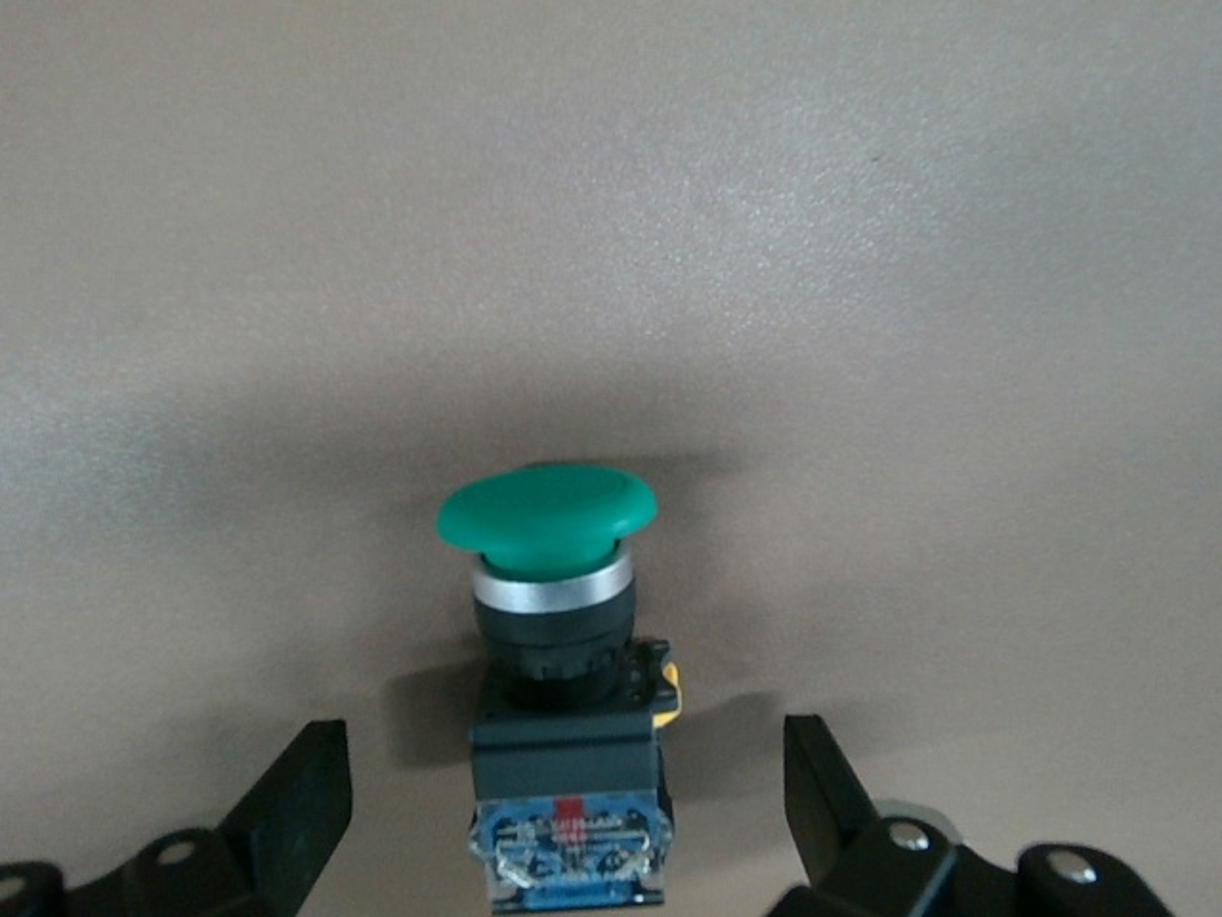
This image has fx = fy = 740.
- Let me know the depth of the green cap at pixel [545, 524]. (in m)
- approximately 0.128 metres
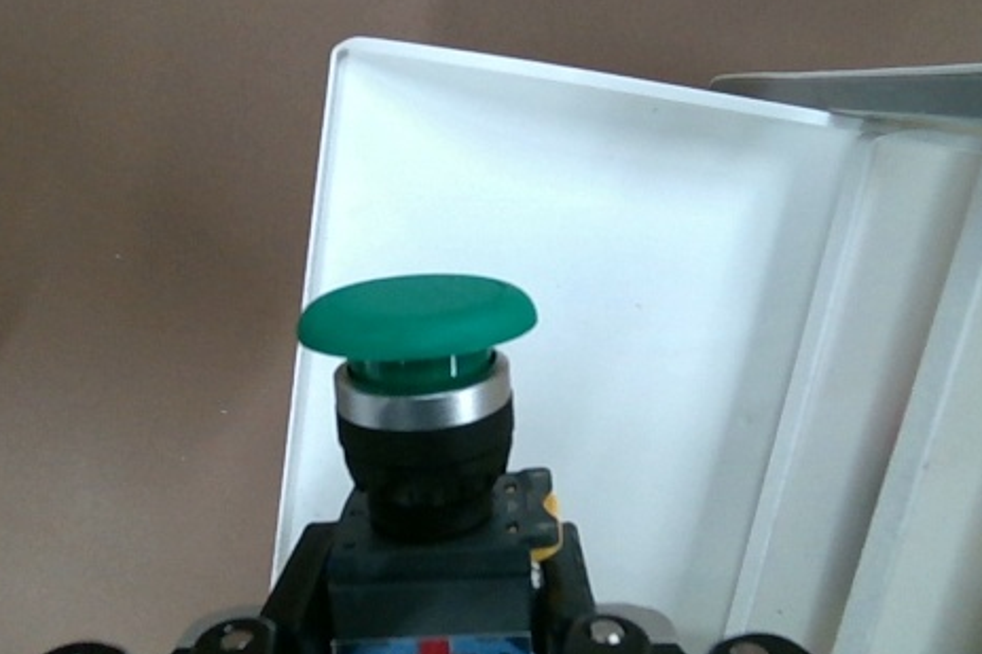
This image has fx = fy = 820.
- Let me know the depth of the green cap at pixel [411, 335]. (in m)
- approximately 0.127 metres
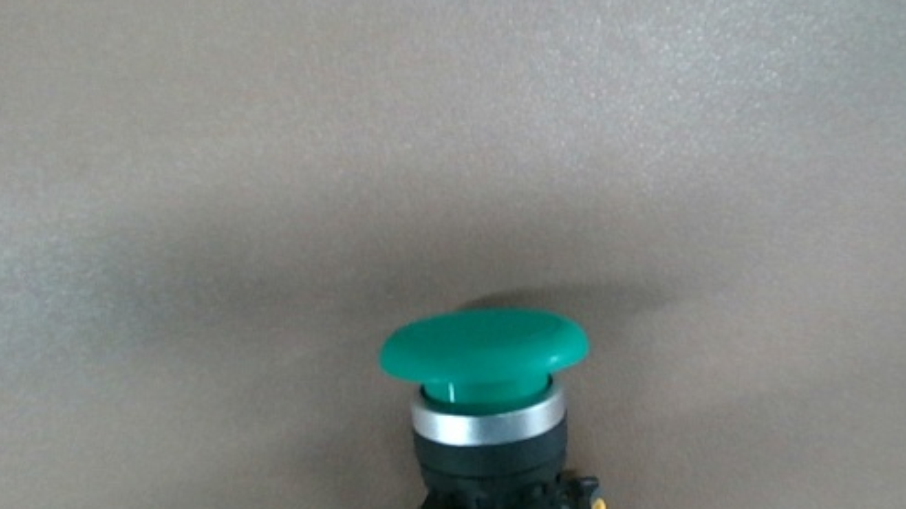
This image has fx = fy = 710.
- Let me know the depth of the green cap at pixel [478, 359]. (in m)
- approximately 0.126 metres
